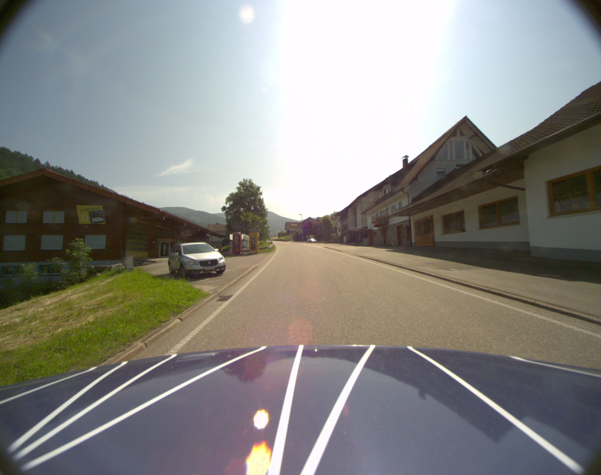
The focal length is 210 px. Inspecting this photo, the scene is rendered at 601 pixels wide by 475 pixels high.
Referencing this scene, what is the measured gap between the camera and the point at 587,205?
23.7 ft

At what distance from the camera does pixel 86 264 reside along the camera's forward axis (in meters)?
14.1

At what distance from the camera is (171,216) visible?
79.4 feet

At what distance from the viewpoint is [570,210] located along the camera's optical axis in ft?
25.7

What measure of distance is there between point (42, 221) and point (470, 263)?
118 ft

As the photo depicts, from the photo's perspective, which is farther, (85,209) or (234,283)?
(85,209)

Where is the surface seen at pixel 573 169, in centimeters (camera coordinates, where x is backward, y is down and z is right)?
(-757, -251, 976)

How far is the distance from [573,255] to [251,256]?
2096 centimetres

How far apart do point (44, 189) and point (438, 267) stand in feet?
115

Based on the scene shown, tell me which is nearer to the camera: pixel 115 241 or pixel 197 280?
pixel 197 280

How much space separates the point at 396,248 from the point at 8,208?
38972mm

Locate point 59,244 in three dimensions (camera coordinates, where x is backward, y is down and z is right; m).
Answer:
(-21.34, 0.48, -24.54)

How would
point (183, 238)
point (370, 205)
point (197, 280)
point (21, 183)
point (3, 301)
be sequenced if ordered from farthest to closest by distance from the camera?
point (183, 238) → point (370, 205) → point (21, 183) → point (3, 301) → point (197, 280)

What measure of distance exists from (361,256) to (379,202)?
1370cm

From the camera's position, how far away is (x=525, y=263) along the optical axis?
8585 millimetres

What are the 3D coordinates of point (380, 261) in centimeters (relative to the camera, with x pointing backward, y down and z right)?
(-1250, 129, 464)

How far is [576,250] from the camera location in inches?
296

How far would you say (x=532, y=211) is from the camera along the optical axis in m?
8.91

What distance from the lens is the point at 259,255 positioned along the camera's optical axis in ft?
71.0

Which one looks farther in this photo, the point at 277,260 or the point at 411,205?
the point at 411,205

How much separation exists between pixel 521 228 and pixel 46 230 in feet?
125

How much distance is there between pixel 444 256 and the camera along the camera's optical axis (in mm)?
12485

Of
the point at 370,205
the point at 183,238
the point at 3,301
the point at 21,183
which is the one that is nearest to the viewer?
the point at 3,301
